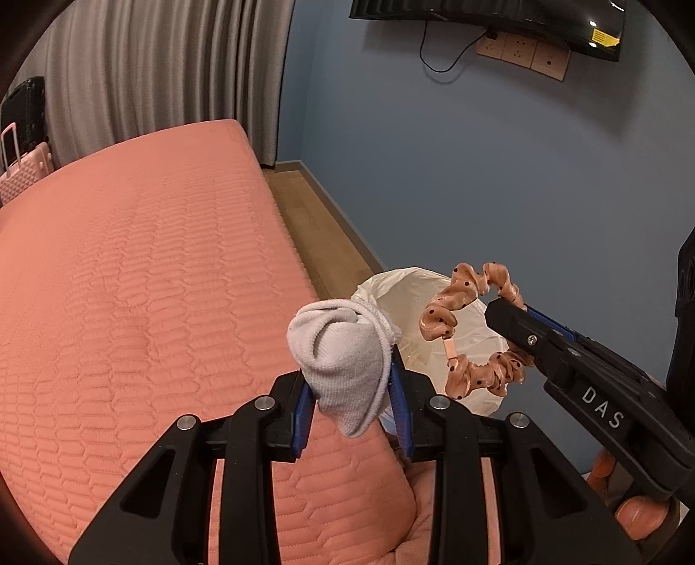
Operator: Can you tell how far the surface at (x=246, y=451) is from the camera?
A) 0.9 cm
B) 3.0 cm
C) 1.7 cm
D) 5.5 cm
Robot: D
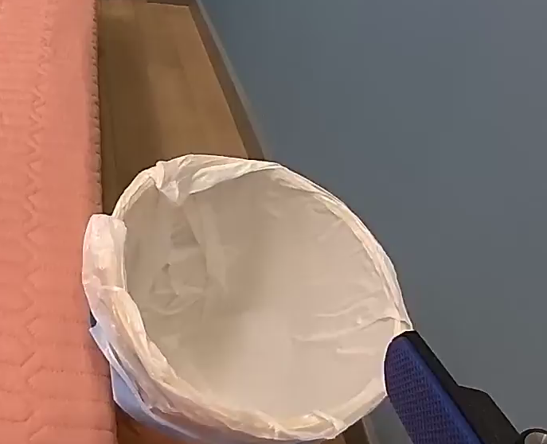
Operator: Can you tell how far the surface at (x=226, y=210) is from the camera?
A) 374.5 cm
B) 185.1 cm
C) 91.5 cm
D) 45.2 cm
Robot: D
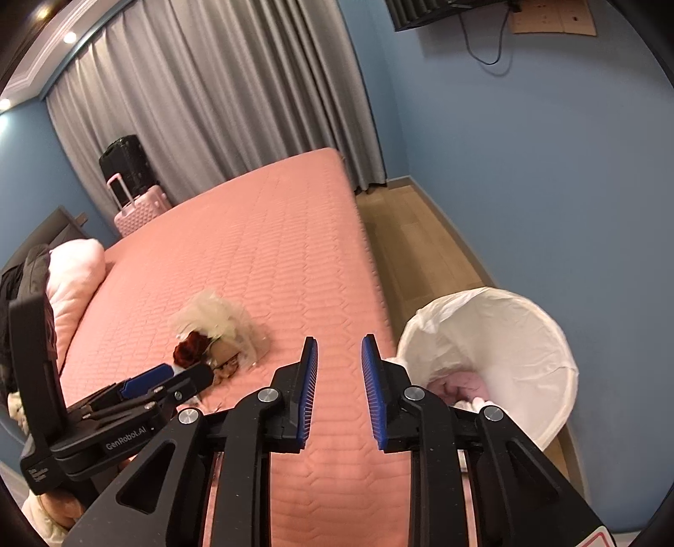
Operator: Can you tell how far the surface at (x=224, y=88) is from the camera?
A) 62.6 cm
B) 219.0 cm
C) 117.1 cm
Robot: C
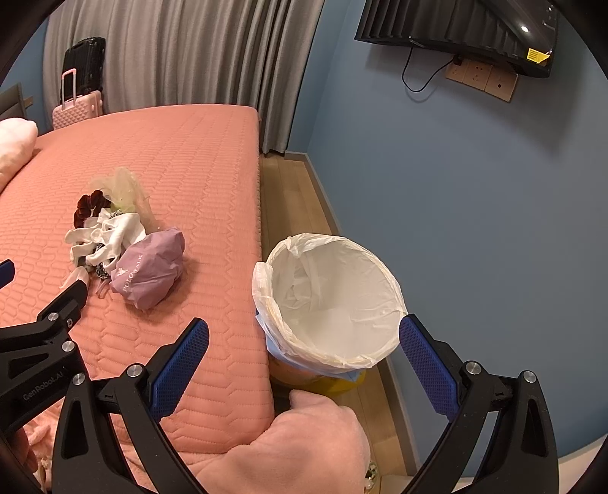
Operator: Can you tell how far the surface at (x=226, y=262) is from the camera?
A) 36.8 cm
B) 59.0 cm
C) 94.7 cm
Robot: A
